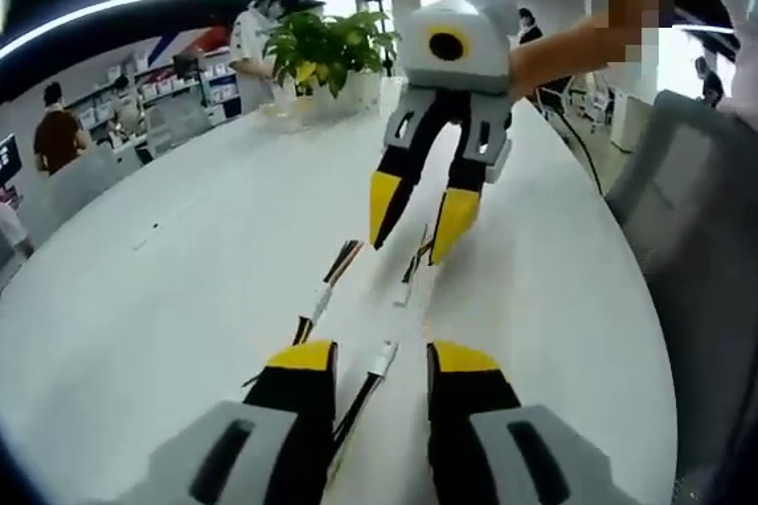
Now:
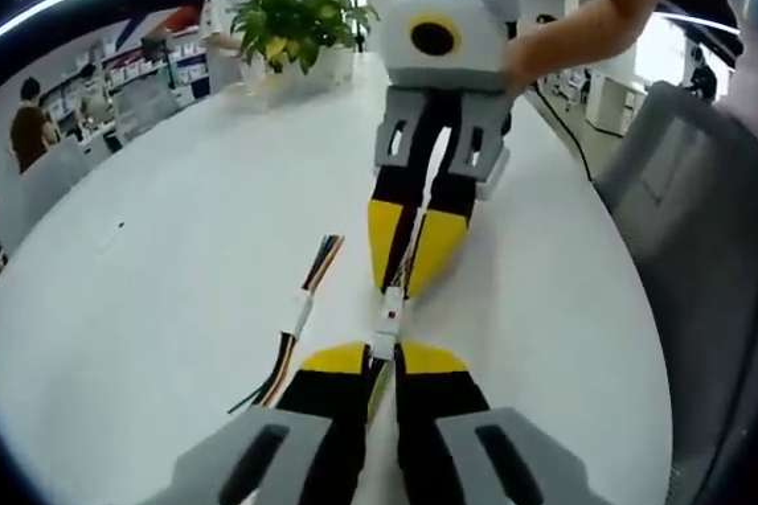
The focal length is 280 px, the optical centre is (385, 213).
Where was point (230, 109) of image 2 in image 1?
[262, 127]
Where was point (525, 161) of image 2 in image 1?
[541, 173]
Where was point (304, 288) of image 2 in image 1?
[325, 281]
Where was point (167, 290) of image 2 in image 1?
[198, 282]
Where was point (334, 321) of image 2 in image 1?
[349, 312]
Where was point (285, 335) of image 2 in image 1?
[303, 319]
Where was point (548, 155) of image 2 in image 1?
[562, 171]
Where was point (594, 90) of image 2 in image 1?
[618, 110]
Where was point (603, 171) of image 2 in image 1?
[614, 184]
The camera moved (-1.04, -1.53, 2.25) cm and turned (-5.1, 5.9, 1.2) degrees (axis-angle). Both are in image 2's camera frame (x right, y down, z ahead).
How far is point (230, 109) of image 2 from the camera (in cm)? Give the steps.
Match in image 1: (262, 127)
Lens distortion: too large to triangulate
Depth ≈ 66.5 cm
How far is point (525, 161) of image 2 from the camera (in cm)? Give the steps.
Match in image 1: (541, 173)
Lens distortion: too large to triangulate
Depth ≈ 32.3 cm
